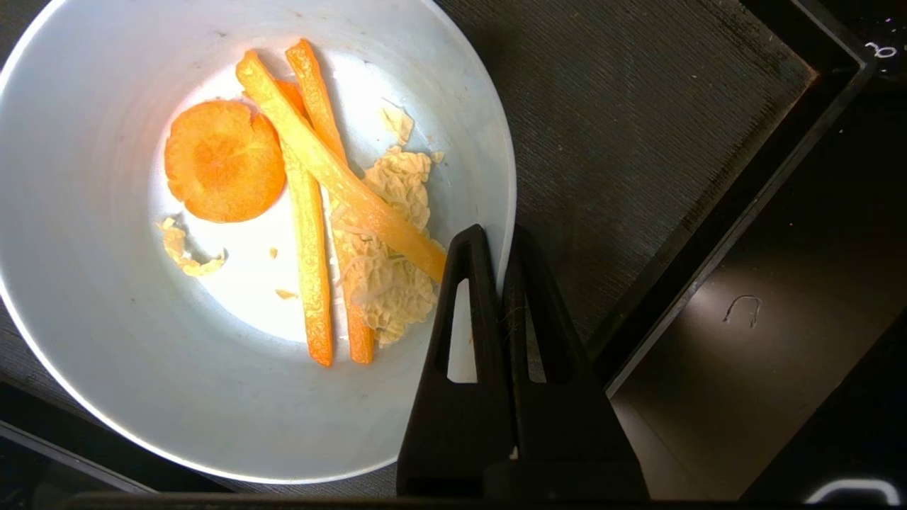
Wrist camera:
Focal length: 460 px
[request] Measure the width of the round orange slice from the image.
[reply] 3.5 centimetres
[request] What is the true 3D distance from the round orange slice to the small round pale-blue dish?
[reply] 5.8 centimetres
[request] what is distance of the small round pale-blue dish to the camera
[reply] 13.1 centimetres
